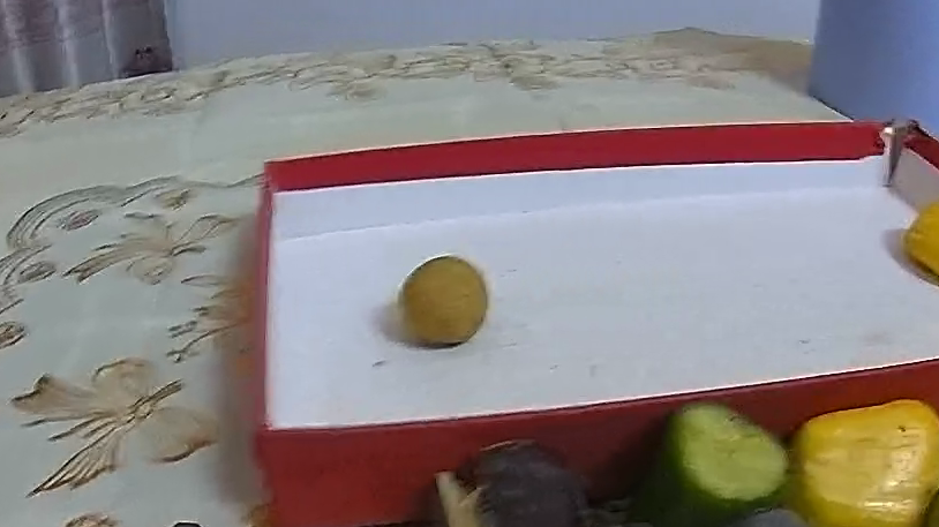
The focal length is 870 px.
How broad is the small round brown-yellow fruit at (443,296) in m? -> It measures about 0.028 m.
